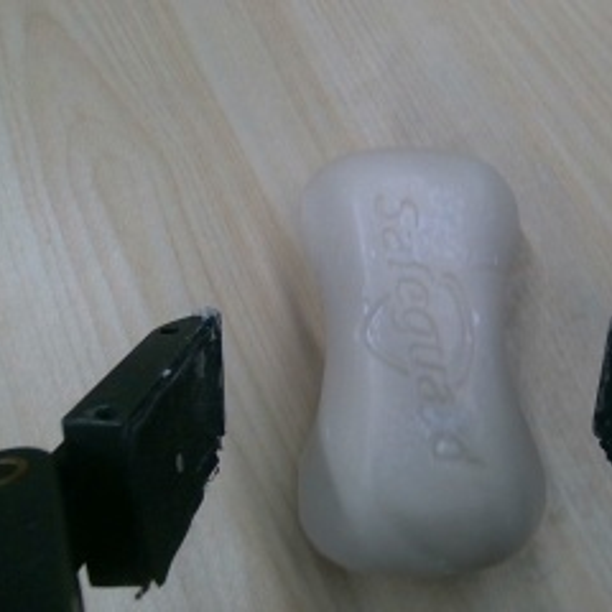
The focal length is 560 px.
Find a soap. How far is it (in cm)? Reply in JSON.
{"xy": [419, 478], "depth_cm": 10.6}
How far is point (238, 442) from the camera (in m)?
0.14
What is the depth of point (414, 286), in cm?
11.4
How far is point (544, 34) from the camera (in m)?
0.17
